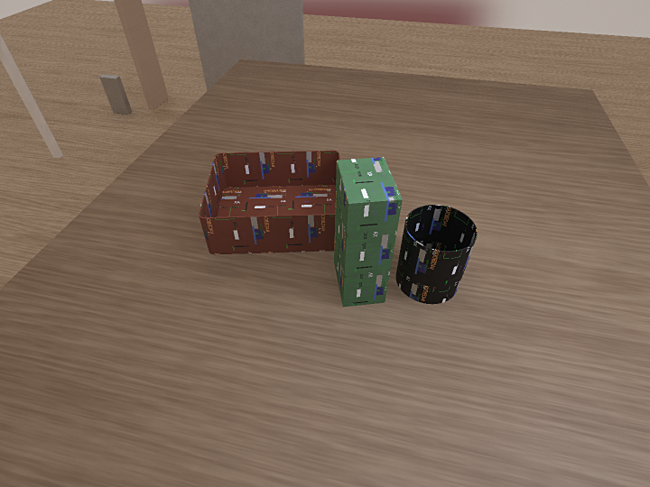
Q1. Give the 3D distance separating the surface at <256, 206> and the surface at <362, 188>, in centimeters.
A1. 29

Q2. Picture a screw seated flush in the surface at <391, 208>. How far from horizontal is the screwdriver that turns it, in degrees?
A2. 0

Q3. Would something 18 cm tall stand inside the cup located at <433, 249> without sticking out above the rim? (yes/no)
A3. no

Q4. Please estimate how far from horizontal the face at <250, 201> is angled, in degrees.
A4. 0

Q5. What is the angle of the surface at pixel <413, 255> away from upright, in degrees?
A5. 0

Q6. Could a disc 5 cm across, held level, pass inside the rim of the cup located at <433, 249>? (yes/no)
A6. yes

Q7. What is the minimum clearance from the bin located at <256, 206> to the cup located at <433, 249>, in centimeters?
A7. 9

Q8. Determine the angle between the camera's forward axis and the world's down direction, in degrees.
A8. 46

